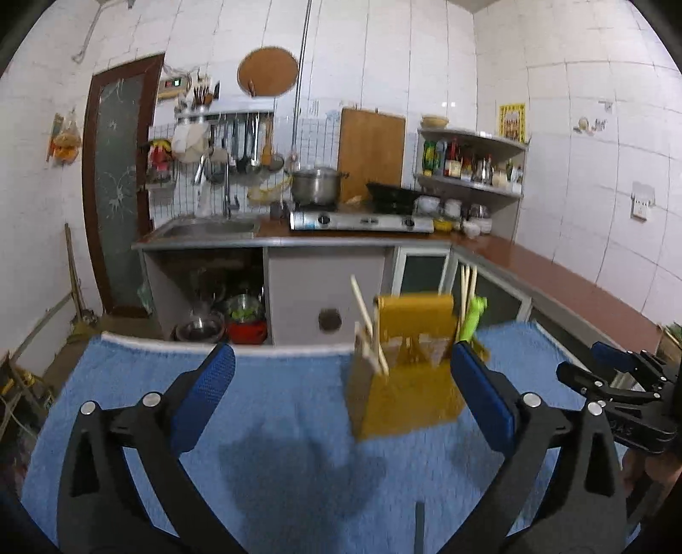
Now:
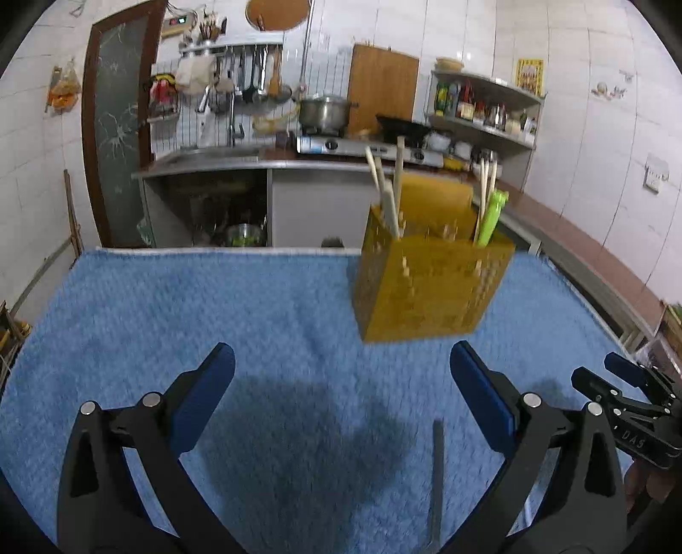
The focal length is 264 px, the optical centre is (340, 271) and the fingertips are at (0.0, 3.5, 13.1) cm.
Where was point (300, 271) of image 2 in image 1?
[297, 374]
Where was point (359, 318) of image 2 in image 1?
[352, 417]
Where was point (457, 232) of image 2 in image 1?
[439, 337]
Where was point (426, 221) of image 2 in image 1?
[409, 333]
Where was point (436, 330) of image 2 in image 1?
[421, 423]
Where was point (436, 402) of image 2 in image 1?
[418, 488]
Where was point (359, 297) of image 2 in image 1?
[352, 399]
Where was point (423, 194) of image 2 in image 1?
[404, 315]
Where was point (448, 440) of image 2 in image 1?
[429, 515]
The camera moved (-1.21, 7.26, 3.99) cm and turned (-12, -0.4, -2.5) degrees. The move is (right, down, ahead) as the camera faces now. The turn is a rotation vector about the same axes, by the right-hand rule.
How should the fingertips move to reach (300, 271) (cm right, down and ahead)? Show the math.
Match in image 1: (297, 374)
Lens distortion: too large to triangulate
Estimated depth ≈ 36.9 cm
Right of the camera = (x − centre x) × depth / focal length = (300 − 340) × 36.9 / 264 = -5.6 cm
Down from the camera = (y − centre y) × depth / focal length = (271 − 271) × 36.9 / 264 = 0.0 cm
Offset = (right, down, depth) − fingertips = (-5.6, 0.0, 36.9) − (0.0, 3.5, 13.1) = (-5.6, -3.5, 23.8) cm
Is that point where the fingertips would close? no
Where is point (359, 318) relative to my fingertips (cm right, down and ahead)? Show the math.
Match in image 1: (352, 417)
Lens distortion: too large to triangulate
Estimated depth ≈ 29.5 cm
Right of the camera = (x − centre x) × depth / focal length = (359 − 340) × 29.5 / 264 = 2.1 cm
Down from the camera = (y − centre y) × depth / focal length = (318 − 271) × 29.5 / 264 = 5.3 cm
Offset = (right, down, depth) − fingertips = (2.1, 5.3, 29.5) − (0.0, 3.5, 13.1) = (2.1, 1.8, 16.4) cm
Is that point where the fingertips would close? no
